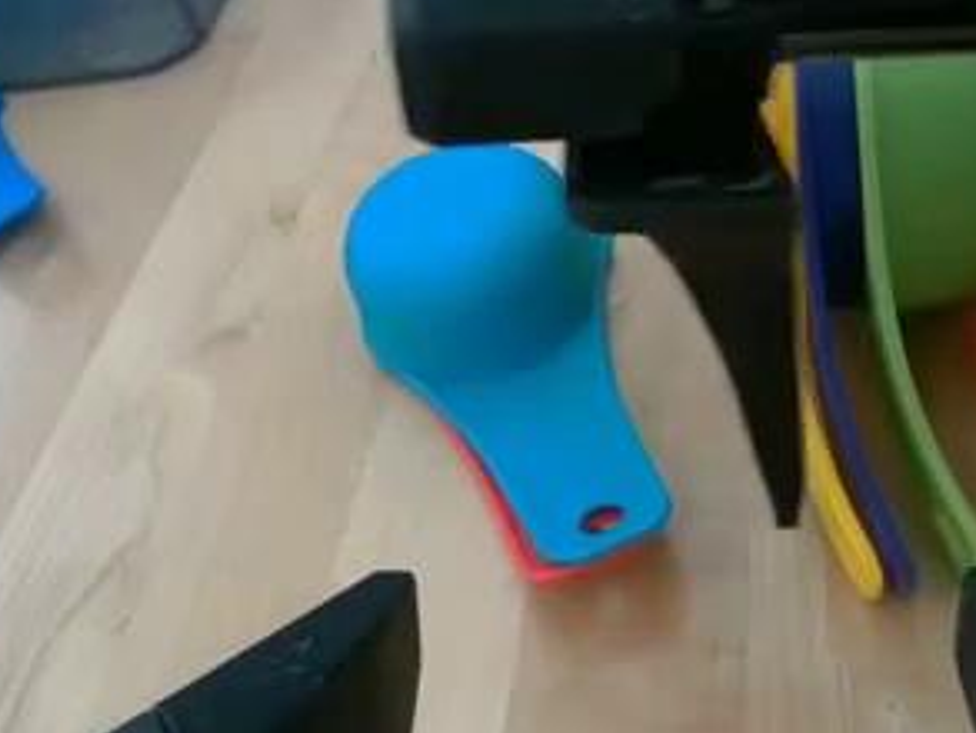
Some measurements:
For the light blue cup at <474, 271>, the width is 5.5 cm.
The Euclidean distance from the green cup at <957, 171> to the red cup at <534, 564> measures 11.3 cm.
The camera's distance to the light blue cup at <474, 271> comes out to 25.1 cm.
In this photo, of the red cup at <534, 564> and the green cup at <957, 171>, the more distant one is the red cup.
